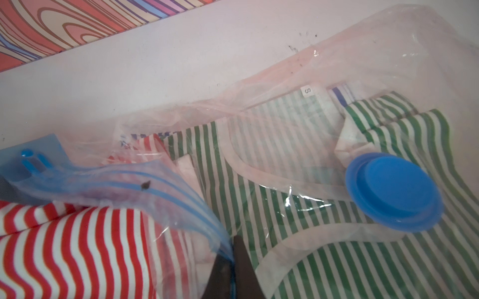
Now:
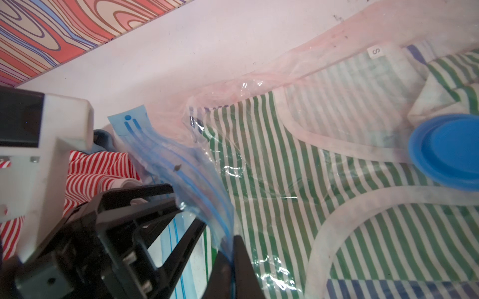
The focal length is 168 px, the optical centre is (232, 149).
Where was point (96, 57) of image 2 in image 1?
[36, 70]
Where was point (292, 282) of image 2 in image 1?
out of view
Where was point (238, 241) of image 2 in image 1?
on the gripper
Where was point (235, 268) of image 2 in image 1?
on the gripper
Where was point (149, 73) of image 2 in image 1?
[102, 88]
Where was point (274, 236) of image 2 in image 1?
hidden
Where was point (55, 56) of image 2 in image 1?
out of view
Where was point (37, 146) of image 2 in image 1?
out of view
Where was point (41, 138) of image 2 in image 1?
out of view
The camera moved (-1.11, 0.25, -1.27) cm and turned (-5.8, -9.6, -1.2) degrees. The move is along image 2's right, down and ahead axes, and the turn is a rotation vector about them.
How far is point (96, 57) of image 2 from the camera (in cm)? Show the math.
Match in image 1: (36, 70)
Lens distortion: small, but non-square pixels can throw off triangulation
Depth by eye ~ 38.5 cm
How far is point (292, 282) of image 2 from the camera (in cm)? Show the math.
Match in image 1: out of view, so can't triangulate
Depth by eye ~ 16.1 cm
